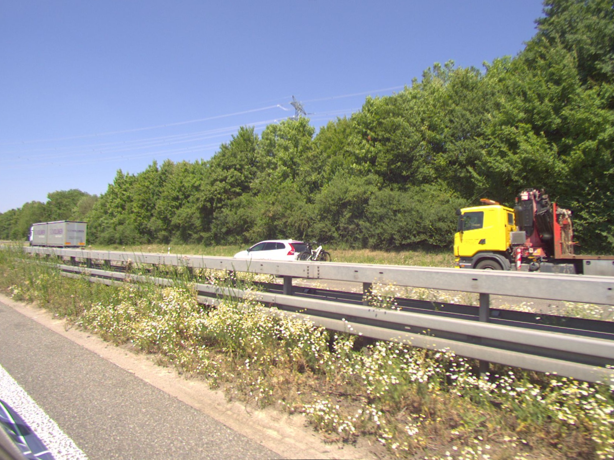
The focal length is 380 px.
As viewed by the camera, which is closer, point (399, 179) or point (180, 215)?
point (399, 179)

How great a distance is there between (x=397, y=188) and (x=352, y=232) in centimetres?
510

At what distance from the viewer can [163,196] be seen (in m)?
55.2

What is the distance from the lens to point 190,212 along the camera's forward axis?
4887 cm

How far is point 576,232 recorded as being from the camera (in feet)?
41.1

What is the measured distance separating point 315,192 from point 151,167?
3772 centimetres

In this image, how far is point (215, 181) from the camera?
45706mm

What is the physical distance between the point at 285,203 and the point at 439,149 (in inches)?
586

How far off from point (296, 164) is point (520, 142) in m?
24.9

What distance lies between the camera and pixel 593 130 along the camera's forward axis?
64.8 ft

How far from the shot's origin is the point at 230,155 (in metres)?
47.1

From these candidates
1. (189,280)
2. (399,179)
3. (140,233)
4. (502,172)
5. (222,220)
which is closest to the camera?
(189,280)

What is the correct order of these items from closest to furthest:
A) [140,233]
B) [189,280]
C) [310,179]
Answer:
[189,280]
[310,179]
[140,233]

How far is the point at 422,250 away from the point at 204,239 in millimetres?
28111

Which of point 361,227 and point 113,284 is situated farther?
point 361,227

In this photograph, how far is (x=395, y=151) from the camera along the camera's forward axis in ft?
96.6

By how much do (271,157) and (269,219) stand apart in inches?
636

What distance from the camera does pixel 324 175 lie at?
37.5 meters

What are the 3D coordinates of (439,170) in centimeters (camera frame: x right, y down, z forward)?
(1148, -501, 3283)

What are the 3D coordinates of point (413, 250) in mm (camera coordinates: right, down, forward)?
(7946, 1453, 28471)

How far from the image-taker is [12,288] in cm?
1001

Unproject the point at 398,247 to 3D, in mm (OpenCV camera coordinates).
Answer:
(7064, 1306, 29312)

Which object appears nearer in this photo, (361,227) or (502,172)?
(502,172)
